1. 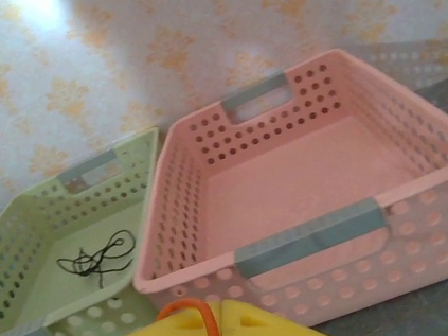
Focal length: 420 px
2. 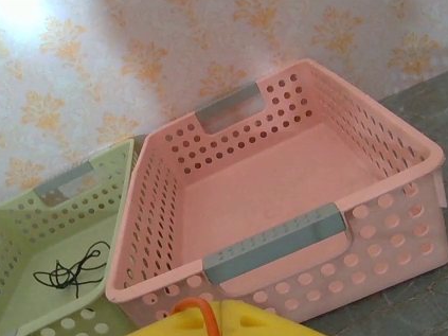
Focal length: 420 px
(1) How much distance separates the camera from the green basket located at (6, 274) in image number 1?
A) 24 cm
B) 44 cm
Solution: B
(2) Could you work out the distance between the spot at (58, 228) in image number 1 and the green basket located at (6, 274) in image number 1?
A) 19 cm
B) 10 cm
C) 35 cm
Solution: B
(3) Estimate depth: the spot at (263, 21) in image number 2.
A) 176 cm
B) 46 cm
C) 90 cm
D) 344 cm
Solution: B
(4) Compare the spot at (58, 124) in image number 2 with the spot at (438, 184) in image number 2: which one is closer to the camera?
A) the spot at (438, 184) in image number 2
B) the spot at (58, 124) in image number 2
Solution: A
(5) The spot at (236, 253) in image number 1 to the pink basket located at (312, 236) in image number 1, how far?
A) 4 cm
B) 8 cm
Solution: A
